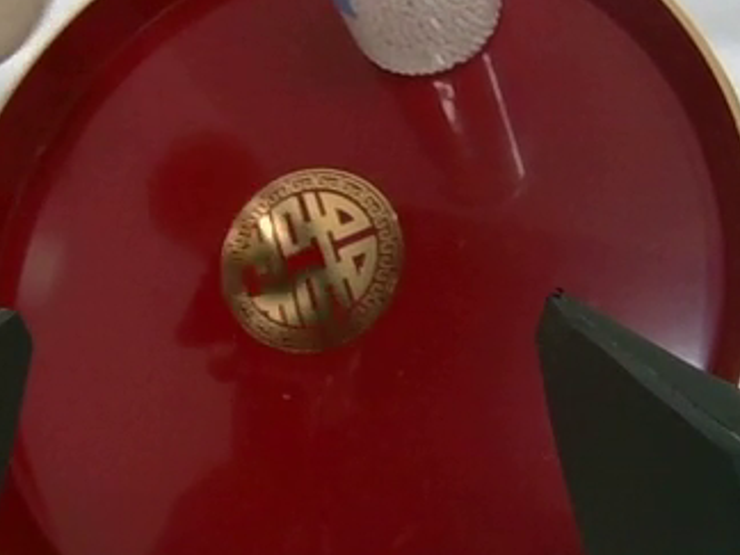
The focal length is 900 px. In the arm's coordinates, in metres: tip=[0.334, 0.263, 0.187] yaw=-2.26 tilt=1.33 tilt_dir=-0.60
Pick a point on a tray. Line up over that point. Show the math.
Tray: pixel (277, 256)
Going straight down, the gripper lands at: (469, 469)
Offset right in the image: about -0.065 m
Offset up in the image: about 0.081 m
Image right, in the arm's axes = (cos(yaw), sin(yaw)) = (cos(-2.26), sin(-2.26)) = (-0.636, -0.772)
Image up, in the arm's axes = (-sin(yaw), cos(yaw)) = (0.772, -0.636)
Move = offset right * image right + offset up * image up = -0.065 * (-0.636, -0.772) + 0.081 * (0.772, -0.636) = (0.104, -0.001) m
Goal = tip + move = (0.334, 0.263) + (0.104, -0.001) = (0.438, 0.262) m
Distance to move = sqrt(0.104^2 + (-0.001)^2) = 0.104 m
Lined up to begin with (within 0.02 m)? 0.104 >= 0.02, so no
